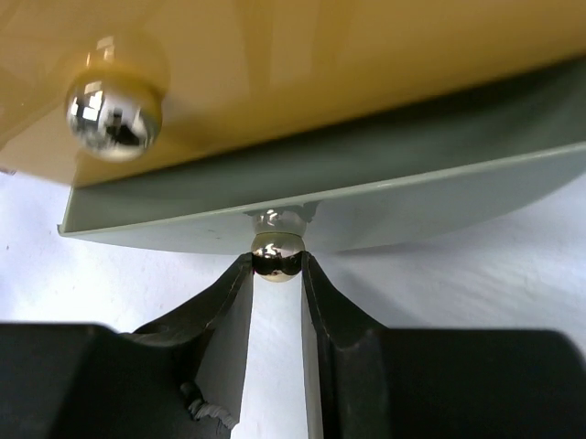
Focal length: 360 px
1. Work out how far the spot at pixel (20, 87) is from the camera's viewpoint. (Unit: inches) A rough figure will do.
4 in or so.
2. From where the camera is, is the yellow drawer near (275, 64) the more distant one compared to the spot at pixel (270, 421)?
no
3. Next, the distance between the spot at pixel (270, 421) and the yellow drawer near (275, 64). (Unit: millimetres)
I'd say 182 mm.
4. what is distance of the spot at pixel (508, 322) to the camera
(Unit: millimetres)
Estimated at 148 mm.
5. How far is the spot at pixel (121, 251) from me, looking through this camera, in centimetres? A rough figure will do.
Its depth is about 31 cm.
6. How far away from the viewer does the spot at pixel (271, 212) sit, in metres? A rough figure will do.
Its depth is about 0.12 m.
